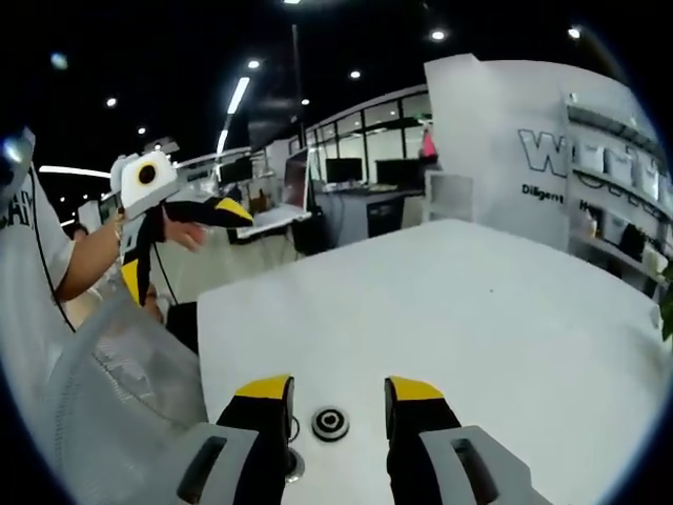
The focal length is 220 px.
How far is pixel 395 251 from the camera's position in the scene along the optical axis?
2.260ft

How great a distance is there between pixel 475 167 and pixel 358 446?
2504 millimetres

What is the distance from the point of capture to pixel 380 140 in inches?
131.63

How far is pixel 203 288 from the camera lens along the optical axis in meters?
2.213

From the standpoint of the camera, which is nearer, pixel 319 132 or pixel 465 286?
pixel 465 286

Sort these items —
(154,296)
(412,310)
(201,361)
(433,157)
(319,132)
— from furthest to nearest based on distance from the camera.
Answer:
(319,132)
(433,157)
(154,296)
(412,310)
(201,361)

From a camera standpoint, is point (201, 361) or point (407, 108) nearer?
point (201, 361)

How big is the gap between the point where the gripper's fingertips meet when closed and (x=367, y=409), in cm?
15.9

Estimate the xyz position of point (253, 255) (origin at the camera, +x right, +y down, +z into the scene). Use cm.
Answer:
(-122.0, -20.0, 303.3)

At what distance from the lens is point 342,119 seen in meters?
3.747

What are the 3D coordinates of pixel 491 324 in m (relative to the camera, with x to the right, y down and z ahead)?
(0.284, 0.103, 0.335)

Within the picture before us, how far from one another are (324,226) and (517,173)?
2.327 meters

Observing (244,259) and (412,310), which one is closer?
(412,310)

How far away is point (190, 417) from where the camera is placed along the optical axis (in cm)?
21.2

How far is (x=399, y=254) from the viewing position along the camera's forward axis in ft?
2.206

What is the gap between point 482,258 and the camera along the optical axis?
59.2 cm

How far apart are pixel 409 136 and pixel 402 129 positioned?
0.585ft

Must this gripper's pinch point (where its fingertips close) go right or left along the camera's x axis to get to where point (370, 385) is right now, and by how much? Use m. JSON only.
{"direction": "right", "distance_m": 0.039}

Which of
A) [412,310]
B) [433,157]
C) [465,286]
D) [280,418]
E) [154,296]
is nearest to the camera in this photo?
[280,418]

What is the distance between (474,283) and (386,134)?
360.3 cm

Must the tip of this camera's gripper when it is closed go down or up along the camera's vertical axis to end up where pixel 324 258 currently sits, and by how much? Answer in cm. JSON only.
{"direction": "up", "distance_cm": 9.5}

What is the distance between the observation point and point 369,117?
326.2cm

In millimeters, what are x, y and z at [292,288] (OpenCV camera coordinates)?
(-111, 48, 529)

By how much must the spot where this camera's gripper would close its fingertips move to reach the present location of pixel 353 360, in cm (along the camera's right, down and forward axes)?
(1.8, 7.5, 18.9)

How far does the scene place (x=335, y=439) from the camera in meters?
0.199

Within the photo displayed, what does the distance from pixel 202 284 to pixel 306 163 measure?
229.3 cm

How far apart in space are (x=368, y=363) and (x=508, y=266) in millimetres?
532
